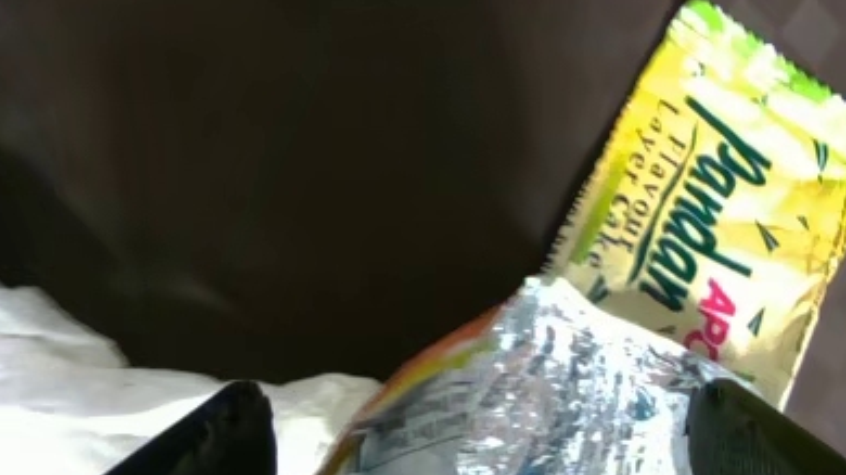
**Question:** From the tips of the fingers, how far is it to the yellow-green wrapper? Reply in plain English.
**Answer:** approx 2.9 inches

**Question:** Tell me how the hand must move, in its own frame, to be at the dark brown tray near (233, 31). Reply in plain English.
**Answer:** Approximately 1.8 inches left, 1.5 inches up and 2.3 inches forward.

